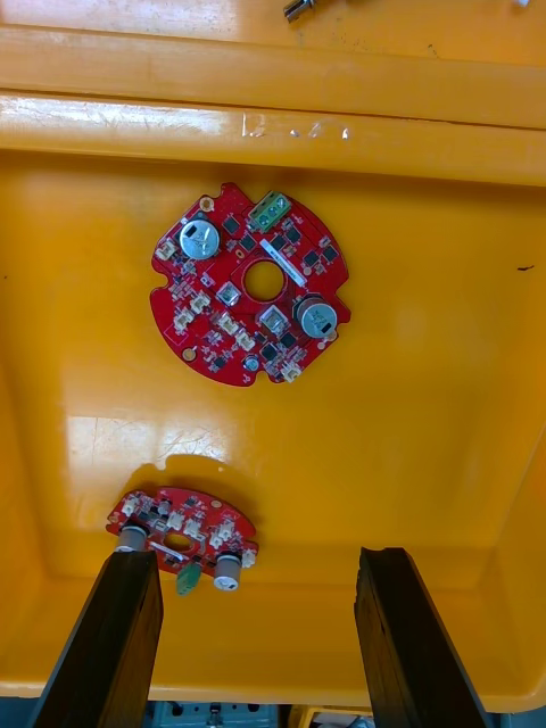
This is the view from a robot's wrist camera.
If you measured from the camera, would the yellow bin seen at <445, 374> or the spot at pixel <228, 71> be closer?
the spot at pixel <228, 71>
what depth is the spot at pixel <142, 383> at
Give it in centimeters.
roughly 24.1 cm
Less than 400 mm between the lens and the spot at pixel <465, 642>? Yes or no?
yes
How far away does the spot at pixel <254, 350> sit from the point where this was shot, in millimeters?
roughly 217 mm
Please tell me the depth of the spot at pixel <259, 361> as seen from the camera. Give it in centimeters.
roughly 21.9 cm
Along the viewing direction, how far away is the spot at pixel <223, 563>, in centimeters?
roughly 27.8 cm
